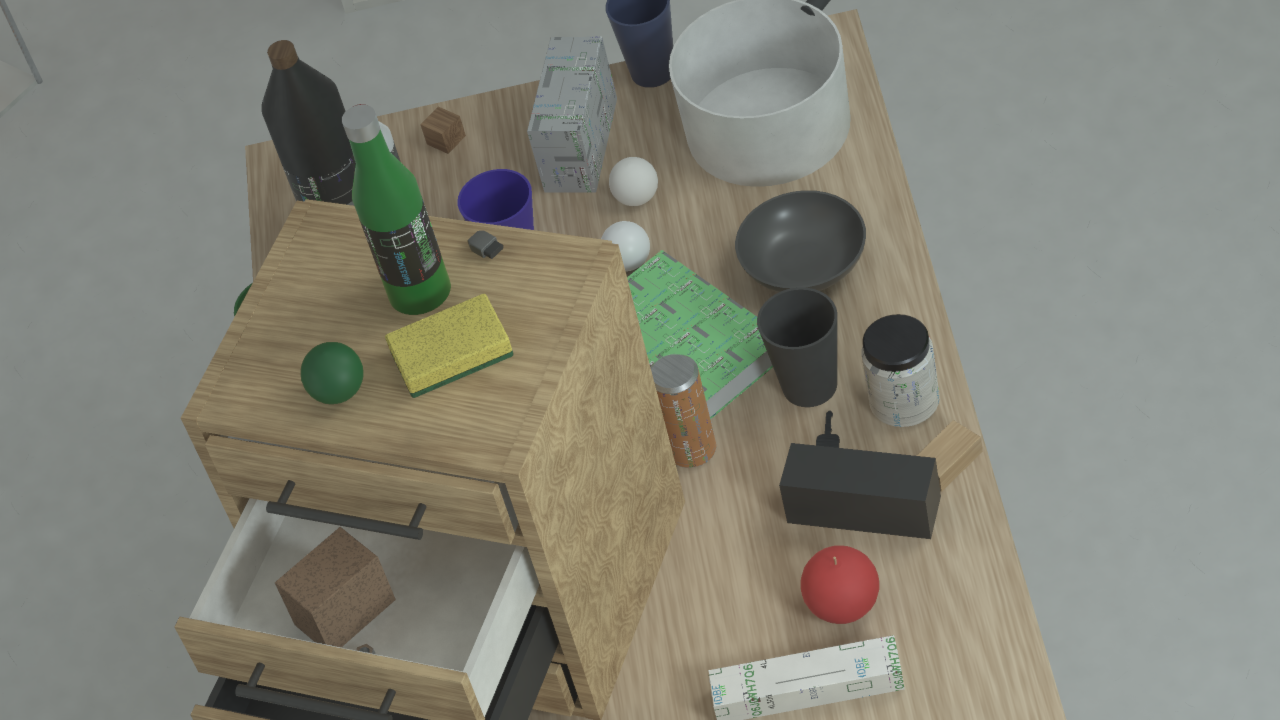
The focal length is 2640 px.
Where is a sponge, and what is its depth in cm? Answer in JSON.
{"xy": [449, 345], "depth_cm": 238.8}
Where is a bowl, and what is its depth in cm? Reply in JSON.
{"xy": [801, 241], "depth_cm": 297.5}
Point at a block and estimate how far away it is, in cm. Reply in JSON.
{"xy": [953, 451], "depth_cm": 272.2}
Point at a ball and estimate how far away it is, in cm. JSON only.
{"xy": [633, 181], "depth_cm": 301.8}
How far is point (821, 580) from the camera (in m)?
2.597
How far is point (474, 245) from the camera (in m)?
2.482
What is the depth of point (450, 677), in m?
2.326
